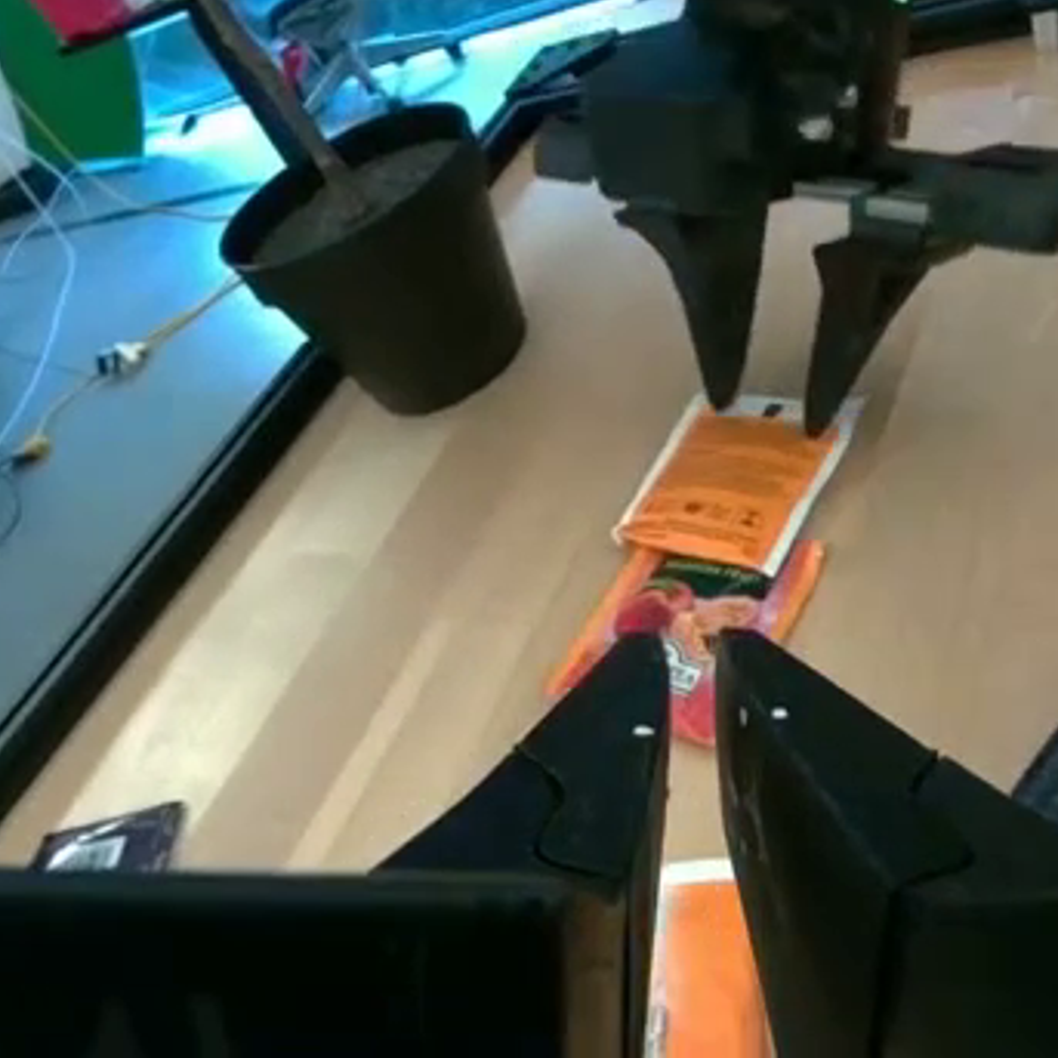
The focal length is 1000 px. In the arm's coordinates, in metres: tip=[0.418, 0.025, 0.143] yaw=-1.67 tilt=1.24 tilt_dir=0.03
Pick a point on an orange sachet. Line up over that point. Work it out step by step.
Orange sachet: at (751, 445)
Where the gripper would land: below the picture
Error right in the picture ~ 0.004 m
Error up in the picture ~ 0.214 m
Picture right, in the arm's axes = (cos(yaw), sin(yaw)) = (cos(-1.67), sin(-1.67)) = (-0.099, -0.995)
Picture up, in the arm's axes = (-sin(yaw), cos(yaw)) = (0.995, -0.099)
Move = error right * picture right + error up * picture up = 0.004 * (-0.099, -0.995) + 0.214 * (0.995, -0.099) = (0.213, -0.025) m
Target = tip + move = (0.418, 0.025) + (0.213, -0.025) = (0.631, 0.000) m
Length of the move = sqrt(0.213**2 + (-0.025)**2) = 0.214 m
Already lined up (within 0.02 m)? 0.214 >= 0.02, so no
